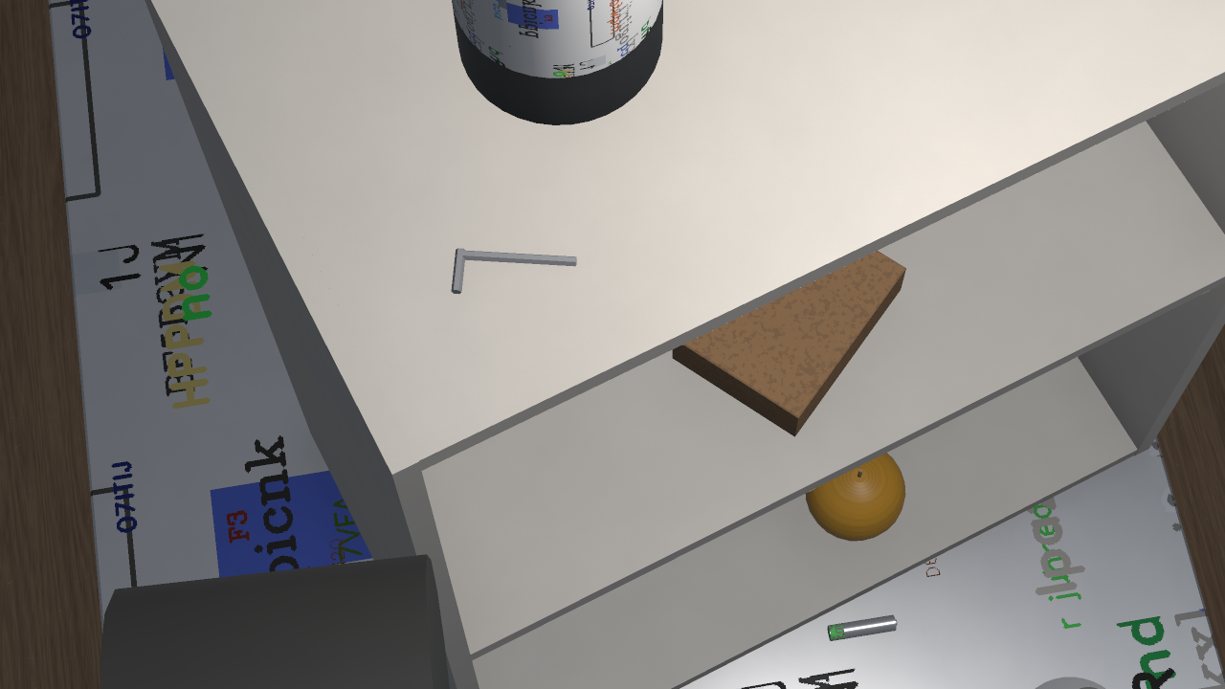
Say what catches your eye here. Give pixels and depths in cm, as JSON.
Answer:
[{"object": "battery", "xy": [861, 628], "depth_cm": 146.4}]

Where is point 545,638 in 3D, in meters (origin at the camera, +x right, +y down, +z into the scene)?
(-0.044, 0.192, 1.462)

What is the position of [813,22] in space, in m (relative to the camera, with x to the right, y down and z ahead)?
(0.087, -0.138, 0.963)

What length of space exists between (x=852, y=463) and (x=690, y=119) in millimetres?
312

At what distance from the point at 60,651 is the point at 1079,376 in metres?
1.222

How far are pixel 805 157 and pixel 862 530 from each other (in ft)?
1.809

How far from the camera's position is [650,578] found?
1477 mm

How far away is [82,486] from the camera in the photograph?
2.384m

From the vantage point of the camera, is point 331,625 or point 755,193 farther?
point 755,193

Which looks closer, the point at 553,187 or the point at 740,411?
the point at 553,187

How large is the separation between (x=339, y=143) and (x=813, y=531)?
2.084 feet

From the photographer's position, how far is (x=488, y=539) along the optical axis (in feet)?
3.875

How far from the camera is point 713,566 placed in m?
1.479

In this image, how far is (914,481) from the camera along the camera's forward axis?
4.924 feet

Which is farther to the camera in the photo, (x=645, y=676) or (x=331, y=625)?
(x=645, y=676)

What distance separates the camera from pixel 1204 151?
4.015 feet

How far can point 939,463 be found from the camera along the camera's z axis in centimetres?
150.6

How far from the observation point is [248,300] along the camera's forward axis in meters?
1.571
